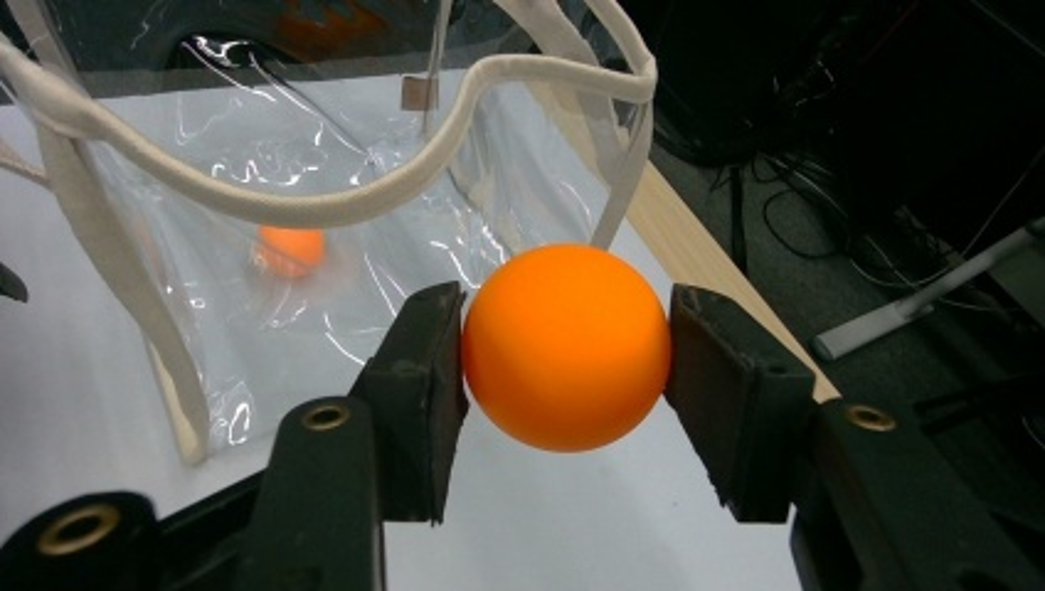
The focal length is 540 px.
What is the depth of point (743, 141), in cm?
160.1
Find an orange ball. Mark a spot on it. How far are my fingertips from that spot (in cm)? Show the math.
Where the fingertips would meet: at (563, 325), depth ≈ 11.2 cm
Orange ball: at (292, 249), depth ≈ 34.3 cm
Ahead = object depth - fingertip depth = 34.3 - 11.2 = 23.1 cm
Right of the fingertips ≈ -15.6 cm
Down from the fingertips ≈ -3.5 cm
Distance = √(ahead² + right² + down²) = √(23.1² + (-15.6)² + (-3.5)²) = 28.1 cm
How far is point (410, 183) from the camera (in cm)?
13.7
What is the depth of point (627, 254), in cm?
43.7
